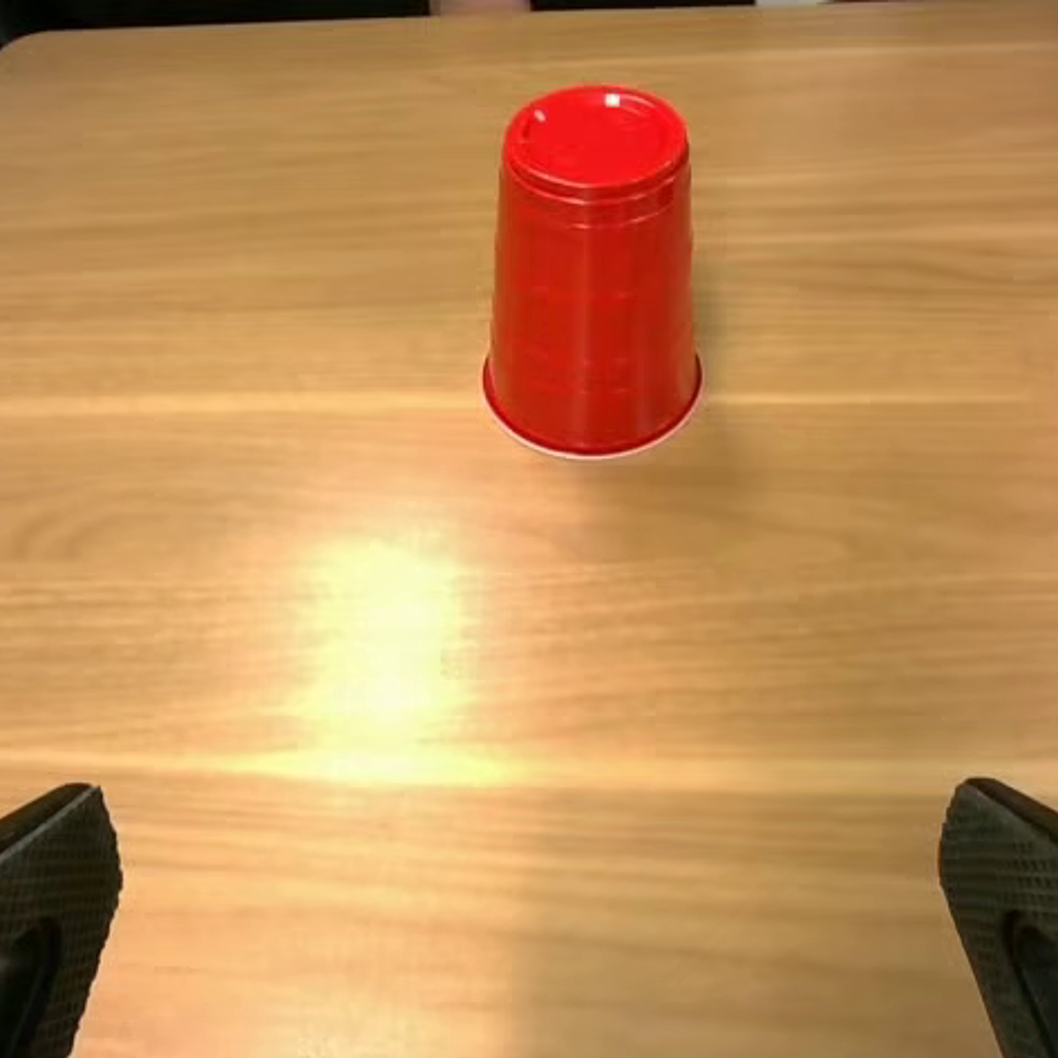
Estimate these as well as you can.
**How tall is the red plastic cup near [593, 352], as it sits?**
113 millimeters

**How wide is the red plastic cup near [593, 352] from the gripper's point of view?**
70 millimeters

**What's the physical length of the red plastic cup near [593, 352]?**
135 millimeters

